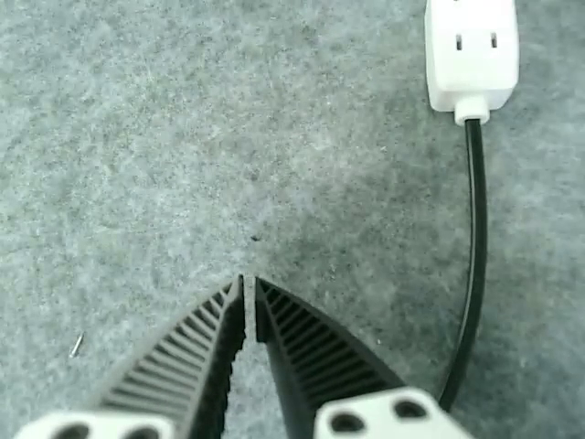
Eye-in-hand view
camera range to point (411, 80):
5.9 inches
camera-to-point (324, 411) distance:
2.7 inches
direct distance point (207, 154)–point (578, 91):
5.2 inches
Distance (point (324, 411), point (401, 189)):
3.6 inches
